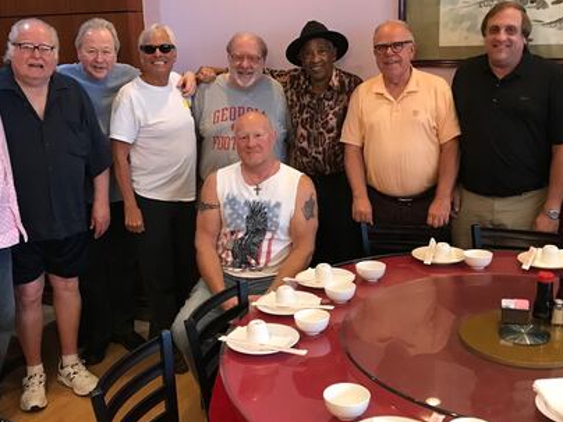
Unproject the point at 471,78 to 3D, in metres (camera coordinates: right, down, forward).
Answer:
(0.84, -0.58, 2.91)

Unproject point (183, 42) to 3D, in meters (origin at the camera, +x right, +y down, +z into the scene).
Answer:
(-0.58, -0.99, 3.88)

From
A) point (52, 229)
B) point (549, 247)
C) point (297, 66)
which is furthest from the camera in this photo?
point (297, 66)

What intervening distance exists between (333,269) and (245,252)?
1.58 ft

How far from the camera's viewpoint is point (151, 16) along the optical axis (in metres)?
3.91

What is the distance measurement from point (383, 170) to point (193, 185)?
3.04 ft

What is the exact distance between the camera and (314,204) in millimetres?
2617

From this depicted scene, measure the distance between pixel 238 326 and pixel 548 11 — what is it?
2162 mm

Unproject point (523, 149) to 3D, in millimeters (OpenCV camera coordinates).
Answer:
(1022, -260, 2798)

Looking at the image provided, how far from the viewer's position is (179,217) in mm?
3220

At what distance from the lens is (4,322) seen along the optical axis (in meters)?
2.53

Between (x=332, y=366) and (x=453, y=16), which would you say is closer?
(x=332, y=366)

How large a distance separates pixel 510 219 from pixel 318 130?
3.17 ft

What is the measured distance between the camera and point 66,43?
3912mm

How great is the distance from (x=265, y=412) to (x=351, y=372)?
262mm

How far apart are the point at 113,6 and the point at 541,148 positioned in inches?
96.3

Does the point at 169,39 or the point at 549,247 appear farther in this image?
the point at 169,39

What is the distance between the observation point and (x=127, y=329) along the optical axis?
3594 mm

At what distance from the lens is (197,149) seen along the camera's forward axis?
3286mm

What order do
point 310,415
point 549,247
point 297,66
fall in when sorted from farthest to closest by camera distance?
point 297,66
point 549,247
point 310,415

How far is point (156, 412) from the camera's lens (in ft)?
9.63

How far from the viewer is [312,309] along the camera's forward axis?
187 centimetres

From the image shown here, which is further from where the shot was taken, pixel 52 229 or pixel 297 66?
pixel 297 66
